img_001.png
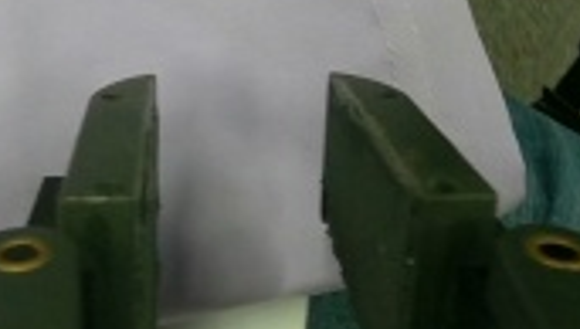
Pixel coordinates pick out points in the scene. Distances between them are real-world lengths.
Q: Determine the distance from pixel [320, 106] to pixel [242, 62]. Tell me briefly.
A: 0.016 metres or so.
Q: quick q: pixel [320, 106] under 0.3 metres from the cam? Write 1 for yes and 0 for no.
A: 1
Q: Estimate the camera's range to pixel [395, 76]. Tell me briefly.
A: The depth is 0.133 metres.
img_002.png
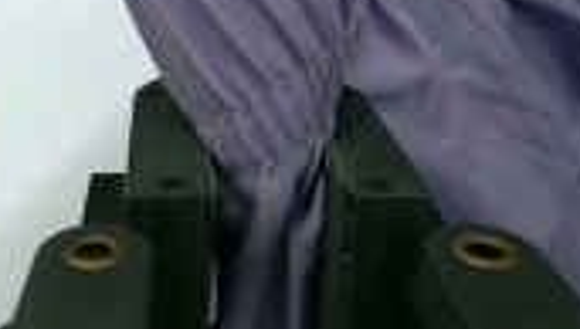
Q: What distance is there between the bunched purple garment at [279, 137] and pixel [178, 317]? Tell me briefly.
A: Roughly 0.024 metres.
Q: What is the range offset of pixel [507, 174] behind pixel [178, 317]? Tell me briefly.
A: 0.051 metres more distance.
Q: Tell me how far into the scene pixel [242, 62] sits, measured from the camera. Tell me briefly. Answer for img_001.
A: 0.133 metres.
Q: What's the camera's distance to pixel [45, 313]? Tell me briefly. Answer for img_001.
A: Pixel [45, 313] sits about 0.060 metres away.
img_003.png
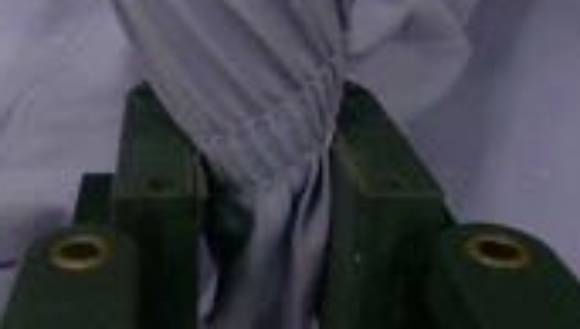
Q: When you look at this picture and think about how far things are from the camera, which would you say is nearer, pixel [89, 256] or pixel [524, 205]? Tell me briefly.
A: Pixel [89, 256], it seems.
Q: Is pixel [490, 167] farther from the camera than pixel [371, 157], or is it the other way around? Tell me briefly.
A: That's pixel [490, 167].
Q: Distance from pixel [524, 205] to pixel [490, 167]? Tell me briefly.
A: Best guess: 0.010 metres.
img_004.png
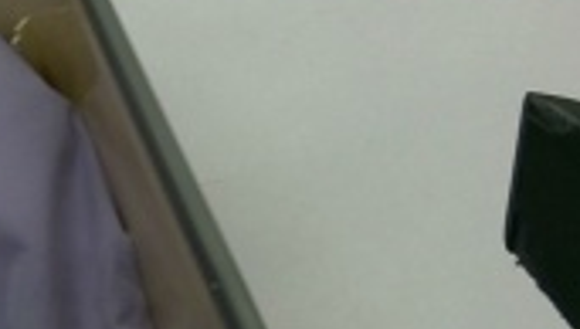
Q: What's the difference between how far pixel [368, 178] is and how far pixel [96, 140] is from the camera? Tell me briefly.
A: Something like 0.050 metres.
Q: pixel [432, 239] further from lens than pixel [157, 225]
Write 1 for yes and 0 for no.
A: 1
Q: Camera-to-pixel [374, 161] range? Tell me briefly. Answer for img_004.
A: The camera is 0.268 metres from pixel [374, 161].
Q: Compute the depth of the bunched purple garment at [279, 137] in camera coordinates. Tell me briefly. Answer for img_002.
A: Roughly 0.089 metres.
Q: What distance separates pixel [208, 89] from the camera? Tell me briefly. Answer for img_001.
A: The depth is 0.132 metres.
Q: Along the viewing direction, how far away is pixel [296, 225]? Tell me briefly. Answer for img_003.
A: 0.092 metres, roughly.
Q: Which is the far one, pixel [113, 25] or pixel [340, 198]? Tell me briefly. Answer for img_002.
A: The farther one is pixel [113, 25].
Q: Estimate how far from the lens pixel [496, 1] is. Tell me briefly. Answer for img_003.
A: Around 0.176 metres.
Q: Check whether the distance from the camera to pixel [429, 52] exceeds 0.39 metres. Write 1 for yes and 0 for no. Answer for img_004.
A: 0
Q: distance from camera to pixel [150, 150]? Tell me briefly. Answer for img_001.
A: I'd estimate 0.089 metres.
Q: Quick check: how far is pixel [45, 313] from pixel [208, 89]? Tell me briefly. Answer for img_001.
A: My estimate is 0.077 metres.
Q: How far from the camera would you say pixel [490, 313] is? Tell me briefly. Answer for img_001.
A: 0.077 metres from the camera.
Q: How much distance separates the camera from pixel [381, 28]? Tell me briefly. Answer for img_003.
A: The camera is 0.111 metres from pixel [381, 28].
